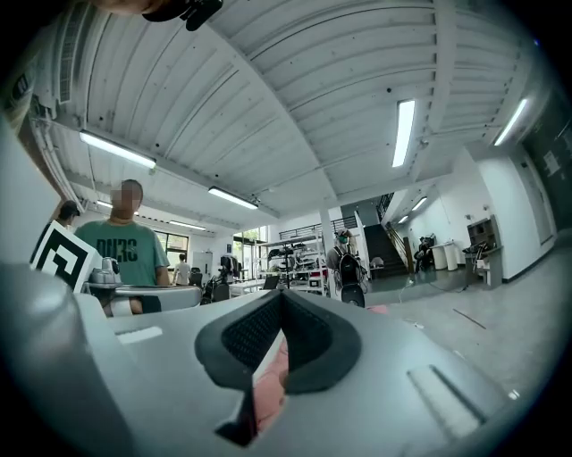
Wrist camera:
**Question:** So how far away from us is the surface at 368,162 in this picture?
**Answer:** 215 cm.

**Question:** How far is the surface at 264,206 from the surface at 269,103?
**Answer:** 265 cm.

**Question:** I want to know how far the surface at 264,206 is from the camera.
**Answer:** 368 cm.

**Question:** Checking: how far is the surface at 384,292 from my camera right now?
**Answer:** 231 cm.

